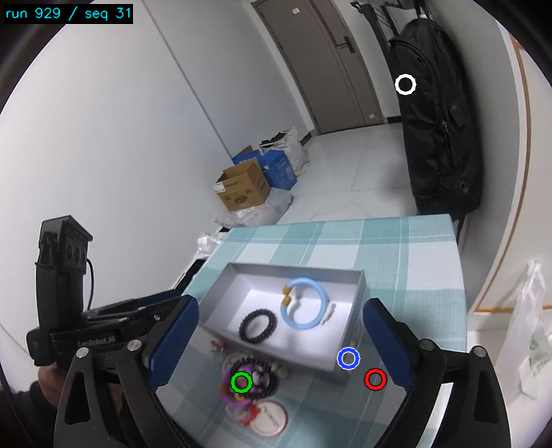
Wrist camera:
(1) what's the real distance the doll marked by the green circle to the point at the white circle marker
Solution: 50.6 cm.
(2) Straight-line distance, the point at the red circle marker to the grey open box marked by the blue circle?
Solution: 3.9 cm.
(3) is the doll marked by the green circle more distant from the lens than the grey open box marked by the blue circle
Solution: Yes.
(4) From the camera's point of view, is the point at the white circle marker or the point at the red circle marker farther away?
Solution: The point at the white circle marker.
